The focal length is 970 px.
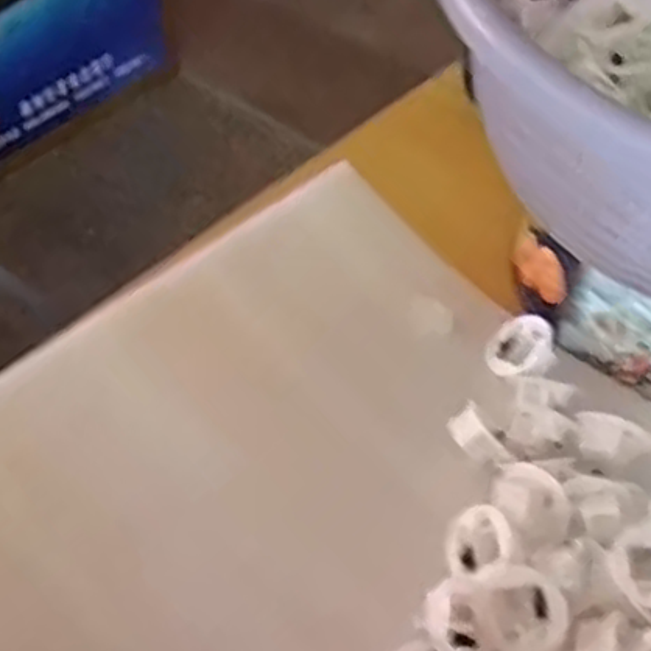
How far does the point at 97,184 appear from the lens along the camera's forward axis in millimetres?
1844

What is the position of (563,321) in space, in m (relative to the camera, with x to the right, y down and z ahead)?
(0.115, -0.002, 0.489)

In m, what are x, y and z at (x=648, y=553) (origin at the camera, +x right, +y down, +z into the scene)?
(0.122, 0.087, 0.386)

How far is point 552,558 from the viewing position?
0.39 meters

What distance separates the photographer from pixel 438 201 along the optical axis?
0.69 meters

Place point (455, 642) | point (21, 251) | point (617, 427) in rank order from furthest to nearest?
point (21, 251)
point (617, 427)
point (455, 642)

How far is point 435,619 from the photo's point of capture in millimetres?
371

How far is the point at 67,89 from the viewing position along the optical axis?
164.8cm

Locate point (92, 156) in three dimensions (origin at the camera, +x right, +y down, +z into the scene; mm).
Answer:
(-448, -326, 1821)

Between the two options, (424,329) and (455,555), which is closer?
(455,555)

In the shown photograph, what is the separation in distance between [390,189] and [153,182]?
127.6 centimetres

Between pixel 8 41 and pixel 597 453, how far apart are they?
1182 mm

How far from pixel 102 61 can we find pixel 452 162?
1180 millimetres

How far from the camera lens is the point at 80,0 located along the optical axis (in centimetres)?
149.4

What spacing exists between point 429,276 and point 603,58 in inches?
5.36

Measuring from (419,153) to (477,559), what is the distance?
348 mm

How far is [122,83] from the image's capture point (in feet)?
5.89

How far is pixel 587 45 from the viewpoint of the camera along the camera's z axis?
41.0 centimetres

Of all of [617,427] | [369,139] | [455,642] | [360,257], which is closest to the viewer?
[455,642]

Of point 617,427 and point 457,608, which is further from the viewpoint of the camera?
point 617,427

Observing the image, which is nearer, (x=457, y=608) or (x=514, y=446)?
(x=457, y=608)

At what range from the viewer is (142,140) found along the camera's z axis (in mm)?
1848
